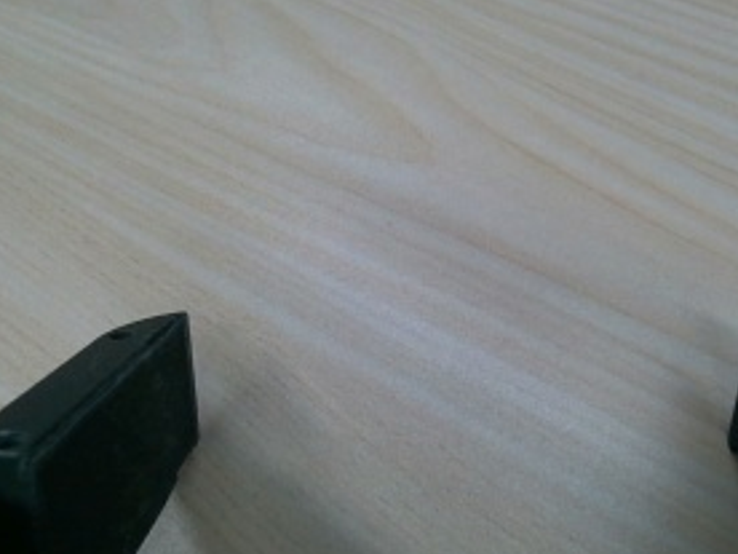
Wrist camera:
How much distance lies between the surface at (359, 25) and the surface at (20, 60), point to point?
[A] 135 mm
[B] 53 mm
[C] 85 mm
[D] 215 mm
=> [C]
Please give distance of the surface at (608, 483) from the surface at (306, 119).
[A] 176 mm
[B] 99 mm
=> [B]
Which has more distance from the camera: the surface at (279, 343) or the surface at (20, 60)?
[A] the surface at (20, 60)
[B] the surface at (279, 343)
=> [A]
Which lies at the greater depth: the surface at (359, 25) or the surface at (608, 483)?
[A] the surface at (359, 25)
[B] the surface at (608, 483)
=> [A]
Estimate depth: the surface at (391, 547).
[A] 185 mm
[B] 91 mm
=> [B]
which is deeper the surface at (185, 400) or the surface at (306, 119)
[A] the surface at (306, 119)
[B] the surface at (185, 400)
=> [A]
What's the length of the vector from the surface at (185, 400) to the surface at (391, 547)?
[A] 40 mm
[B] 23 mm
=> [A]
